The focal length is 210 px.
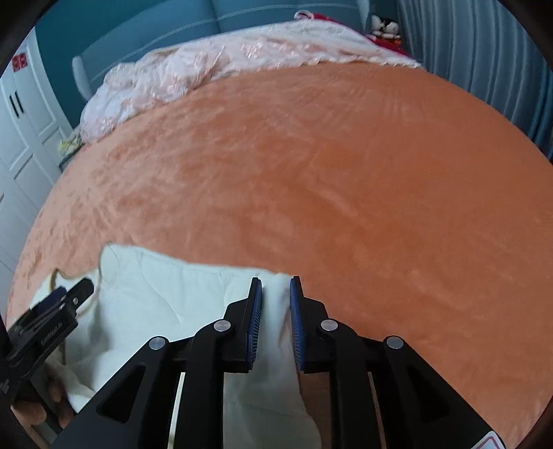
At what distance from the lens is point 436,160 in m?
0.208

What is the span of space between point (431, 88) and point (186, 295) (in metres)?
0.730

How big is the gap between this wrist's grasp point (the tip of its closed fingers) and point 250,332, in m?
0.055

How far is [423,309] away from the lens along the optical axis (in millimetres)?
119

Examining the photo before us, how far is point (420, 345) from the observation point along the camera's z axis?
0.105 m

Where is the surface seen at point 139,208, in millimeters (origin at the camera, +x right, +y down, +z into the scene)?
(-182, -31, 237)

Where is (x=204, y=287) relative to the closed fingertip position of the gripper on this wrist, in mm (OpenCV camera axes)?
(-52, 2, 9)

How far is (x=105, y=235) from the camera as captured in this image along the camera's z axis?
222 mm

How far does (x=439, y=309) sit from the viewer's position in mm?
115

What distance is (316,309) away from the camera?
0.298ft

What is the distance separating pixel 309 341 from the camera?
7.3cm

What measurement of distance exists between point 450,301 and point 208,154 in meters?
0.325

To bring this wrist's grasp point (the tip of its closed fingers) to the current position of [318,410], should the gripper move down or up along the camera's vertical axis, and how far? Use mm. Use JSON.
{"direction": "down", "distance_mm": 71}

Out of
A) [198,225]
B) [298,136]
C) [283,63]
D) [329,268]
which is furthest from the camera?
[283,63]

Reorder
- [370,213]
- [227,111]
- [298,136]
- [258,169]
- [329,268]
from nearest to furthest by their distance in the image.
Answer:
[329,268] < [370,213] < [258,169] < [298,136] < [227,111]

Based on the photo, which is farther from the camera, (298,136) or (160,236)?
(298,136)

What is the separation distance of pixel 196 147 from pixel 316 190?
0.213 m

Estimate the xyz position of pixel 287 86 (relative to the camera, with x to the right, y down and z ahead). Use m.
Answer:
(0.023, -0.352, 0.429)

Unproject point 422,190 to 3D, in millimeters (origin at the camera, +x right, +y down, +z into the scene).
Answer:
(150, -43, 182)

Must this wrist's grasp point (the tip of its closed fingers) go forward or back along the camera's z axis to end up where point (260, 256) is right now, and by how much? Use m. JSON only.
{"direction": "forward", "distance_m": 0.038}

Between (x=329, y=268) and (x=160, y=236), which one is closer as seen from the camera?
(x=329, y=268)

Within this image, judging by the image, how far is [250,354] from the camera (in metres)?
0.067

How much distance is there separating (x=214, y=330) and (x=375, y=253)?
13.0 centimetres

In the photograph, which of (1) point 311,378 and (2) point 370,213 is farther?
(2) point 370,213

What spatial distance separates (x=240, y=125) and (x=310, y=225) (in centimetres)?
23.9

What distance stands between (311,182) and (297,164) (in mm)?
34

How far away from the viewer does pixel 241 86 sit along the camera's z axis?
49.7cm
